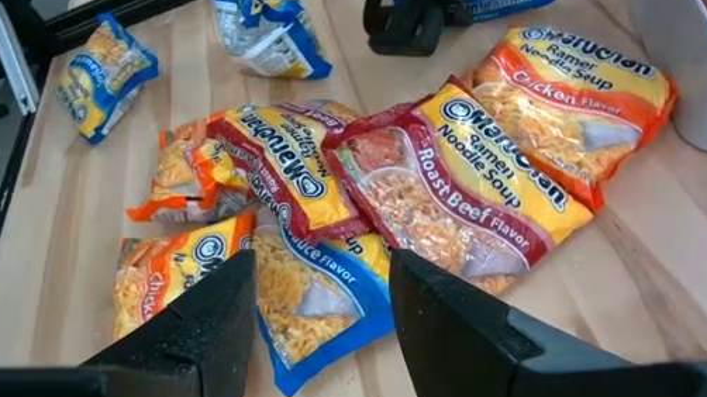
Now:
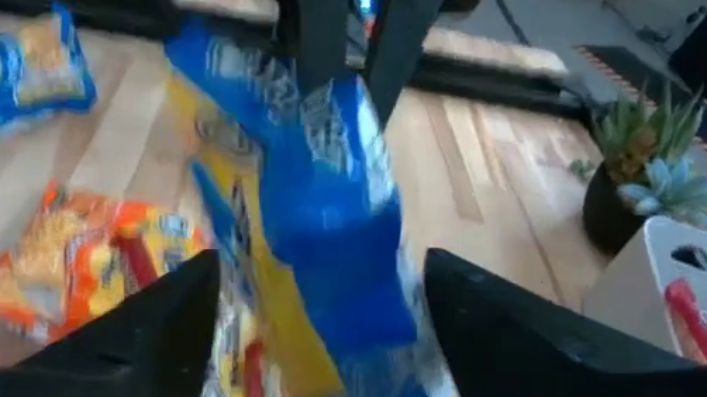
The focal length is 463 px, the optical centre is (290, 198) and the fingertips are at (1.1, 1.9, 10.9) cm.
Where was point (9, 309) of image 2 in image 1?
[168, 201]
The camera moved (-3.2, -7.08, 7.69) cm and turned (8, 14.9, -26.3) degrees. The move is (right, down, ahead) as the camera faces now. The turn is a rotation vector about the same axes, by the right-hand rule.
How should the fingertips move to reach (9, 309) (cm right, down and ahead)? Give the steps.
Match in image 1: (168, 201)
Lens distortion: small
Corrected for the turn = (168, 201) rotated by (-8, -14.9, 26.3) degrees = (28, 178)
Parallax in y = 178 - 309 = -131 px
Pixels from centre = 178 - 198 = -20 px
Depth = (focal length * move down - pixels from centre * move ahead) / parallax = (463 * (-7.08) - (-20) * 7.69) / (-131) = (-3278.04 - (-153.8)) / (-131) = -3124.24 / (-131) = 23.8 cm
Right of the camera ≈ -14.6 cm
Down from the camera ≈ 5.8 cm
From the fingertips = (right, down, depth) - fingertips = (-14.6, 5.8, 23.8) - (1.1, 1.9, 10.9) = (-15.7, 3.9, 12.9) cm
Between the fingers? no
